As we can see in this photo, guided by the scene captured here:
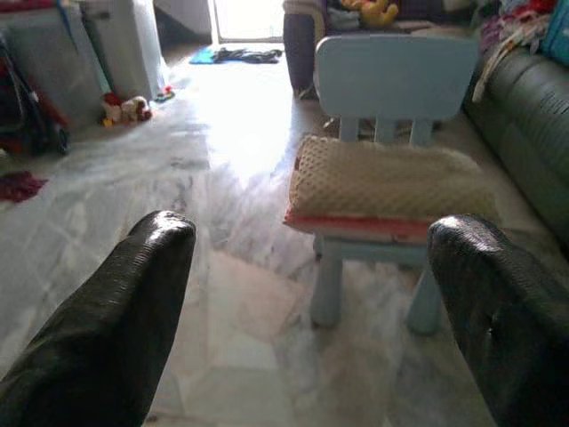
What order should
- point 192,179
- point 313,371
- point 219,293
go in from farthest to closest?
point 192,179
point 219,293
point 313,371

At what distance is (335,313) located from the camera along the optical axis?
98.4 centimetres

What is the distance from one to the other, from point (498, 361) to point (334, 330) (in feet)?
3.168

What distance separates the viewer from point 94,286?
0.065 m

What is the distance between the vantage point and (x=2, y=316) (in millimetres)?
1037

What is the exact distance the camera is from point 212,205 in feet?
4.645

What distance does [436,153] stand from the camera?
0.897m

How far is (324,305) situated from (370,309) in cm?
15.8

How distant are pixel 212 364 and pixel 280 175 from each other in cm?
85.5

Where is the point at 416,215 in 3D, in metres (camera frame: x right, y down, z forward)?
(0.266, 0.006, 0.750)

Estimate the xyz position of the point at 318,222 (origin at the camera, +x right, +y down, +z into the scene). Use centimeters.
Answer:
(6.7, 2.2, 79.1)

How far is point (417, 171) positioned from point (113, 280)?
839 millimetres

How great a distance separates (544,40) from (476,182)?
0.942 meters

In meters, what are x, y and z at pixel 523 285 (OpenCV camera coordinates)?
(0.043, 0.013, 0.065)

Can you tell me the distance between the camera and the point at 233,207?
139.9cm

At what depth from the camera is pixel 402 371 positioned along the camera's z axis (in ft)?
2.946

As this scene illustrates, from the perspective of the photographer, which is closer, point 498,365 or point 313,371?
point 498,365

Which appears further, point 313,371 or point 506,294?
point 313,371

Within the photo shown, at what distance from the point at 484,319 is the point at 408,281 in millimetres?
1103

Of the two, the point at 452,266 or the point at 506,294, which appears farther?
the point at 452,266

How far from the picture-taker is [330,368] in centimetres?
90.7

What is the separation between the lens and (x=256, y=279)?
44.48 inches

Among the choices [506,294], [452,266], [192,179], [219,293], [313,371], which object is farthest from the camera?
[192,179]
